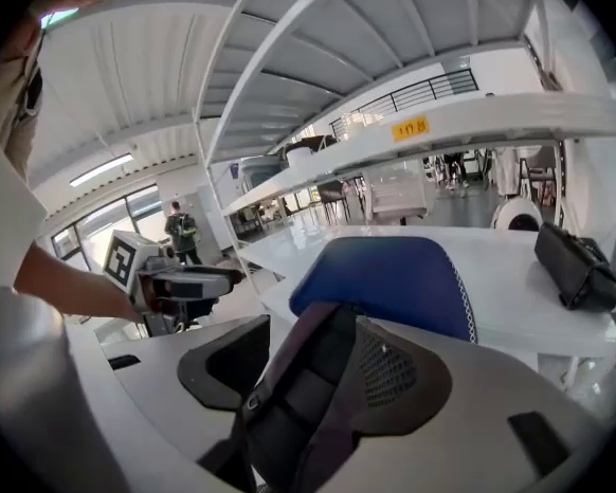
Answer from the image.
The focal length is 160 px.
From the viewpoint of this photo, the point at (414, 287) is 10.1 inches away.
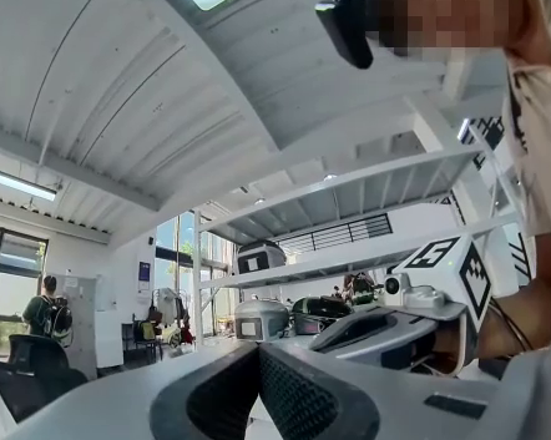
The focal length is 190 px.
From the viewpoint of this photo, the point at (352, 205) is 54.1 inches away.
